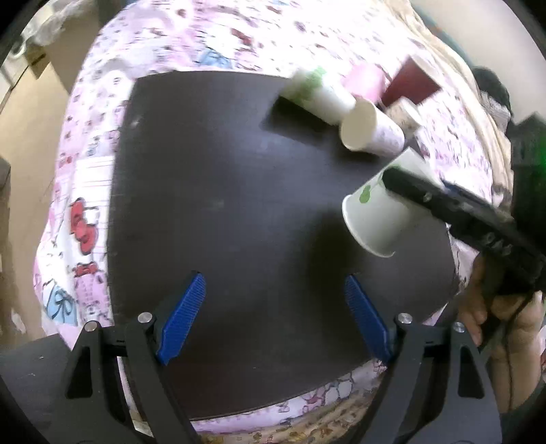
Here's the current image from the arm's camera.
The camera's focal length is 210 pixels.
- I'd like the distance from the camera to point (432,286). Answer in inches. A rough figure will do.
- It's roughly 10 in from the lens.
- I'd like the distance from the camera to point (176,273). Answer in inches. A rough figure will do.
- It's roughly 7 in from the lens.
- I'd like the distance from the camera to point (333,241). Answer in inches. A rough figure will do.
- It's roughly 9 in from the lens.
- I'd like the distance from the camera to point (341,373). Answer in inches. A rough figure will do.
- It's roughly 7 in from the lens.
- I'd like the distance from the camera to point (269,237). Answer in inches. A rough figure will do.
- It's roughly 8 in from the lens.
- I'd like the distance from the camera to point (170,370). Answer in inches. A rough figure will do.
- It's roughly 5 in from the lens.
